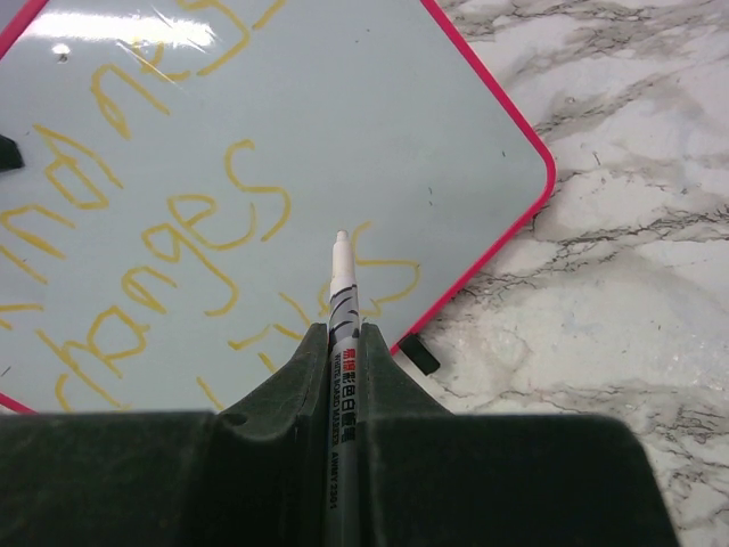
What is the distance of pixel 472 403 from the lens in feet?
0.984

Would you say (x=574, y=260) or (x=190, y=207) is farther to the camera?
(x=574, y=260)

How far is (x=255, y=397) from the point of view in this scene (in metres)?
0.090

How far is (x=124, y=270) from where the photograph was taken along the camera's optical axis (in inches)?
9.99

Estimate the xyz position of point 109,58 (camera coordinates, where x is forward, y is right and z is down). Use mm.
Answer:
(231, -135, -114)

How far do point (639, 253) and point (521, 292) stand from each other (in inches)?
2.96

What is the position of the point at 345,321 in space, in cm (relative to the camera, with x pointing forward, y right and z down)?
(14.1, -0.7, 1.4)

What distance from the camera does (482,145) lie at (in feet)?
0.849

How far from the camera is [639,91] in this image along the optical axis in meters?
0.302

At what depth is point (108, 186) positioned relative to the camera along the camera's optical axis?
0.805ft

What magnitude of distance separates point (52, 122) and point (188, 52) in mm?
80

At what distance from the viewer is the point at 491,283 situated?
315 mm

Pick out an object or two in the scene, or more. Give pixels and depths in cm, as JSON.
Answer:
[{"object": "white marker", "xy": [342, 298], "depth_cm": 15.2}]

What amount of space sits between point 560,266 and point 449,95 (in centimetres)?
13.4

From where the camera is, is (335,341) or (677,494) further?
(677,494)

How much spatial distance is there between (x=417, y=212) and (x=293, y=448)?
20.8cm

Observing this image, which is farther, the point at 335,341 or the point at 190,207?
the point at 190,207

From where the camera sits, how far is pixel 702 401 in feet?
0.799
